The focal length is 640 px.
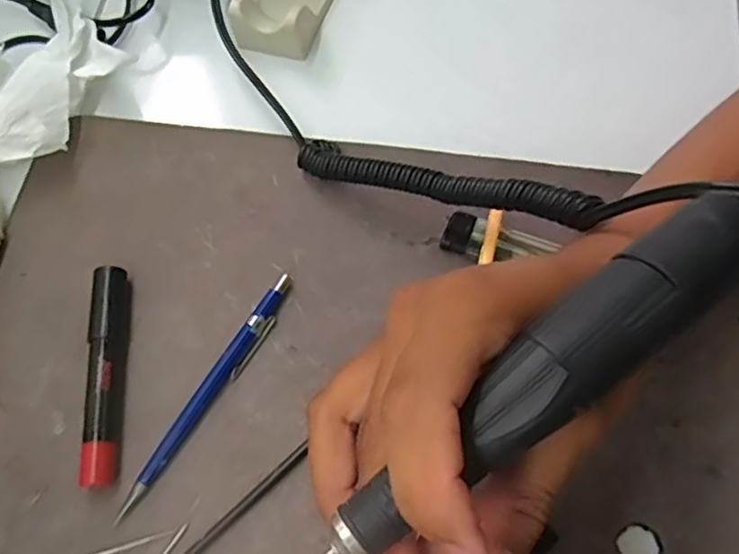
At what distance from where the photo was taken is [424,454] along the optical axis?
0.160 m

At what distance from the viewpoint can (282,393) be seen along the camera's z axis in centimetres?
31.5

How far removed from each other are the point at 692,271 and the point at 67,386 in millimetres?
284

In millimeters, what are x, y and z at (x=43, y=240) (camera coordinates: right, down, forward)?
(-181, -20, 345)

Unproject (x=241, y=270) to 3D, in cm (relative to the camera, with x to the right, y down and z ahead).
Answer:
(-6.9, -0.4, 34.2)

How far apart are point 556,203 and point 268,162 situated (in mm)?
168

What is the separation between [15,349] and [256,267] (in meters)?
0.133

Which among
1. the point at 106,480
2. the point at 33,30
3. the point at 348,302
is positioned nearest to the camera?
the point at 106,480

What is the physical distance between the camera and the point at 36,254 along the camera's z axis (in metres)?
0.343

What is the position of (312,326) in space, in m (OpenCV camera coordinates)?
(-0.029, 0.025, 0.329)

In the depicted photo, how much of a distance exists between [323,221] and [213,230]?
61 mm

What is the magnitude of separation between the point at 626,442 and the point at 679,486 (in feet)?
0.091

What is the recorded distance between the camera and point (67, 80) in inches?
13.86

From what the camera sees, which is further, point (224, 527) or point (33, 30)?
point (33, 30)

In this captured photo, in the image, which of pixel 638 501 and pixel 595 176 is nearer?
pixel 638 501

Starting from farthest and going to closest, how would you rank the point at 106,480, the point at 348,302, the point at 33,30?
1. the point at 33,30
2. the point at 348,302
3. the point at 106,480

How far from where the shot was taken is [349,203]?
35.7 cm

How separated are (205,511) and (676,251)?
22.7 cm

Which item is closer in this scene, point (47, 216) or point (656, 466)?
point (656, 466)

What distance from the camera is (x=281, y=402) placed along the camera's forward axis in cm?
31.3

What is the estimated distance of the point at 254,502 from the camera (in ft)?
0.975

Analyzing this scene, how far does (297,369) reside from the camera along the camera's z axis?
319mm

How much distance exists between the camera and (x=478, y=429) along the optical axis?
0.174 meters
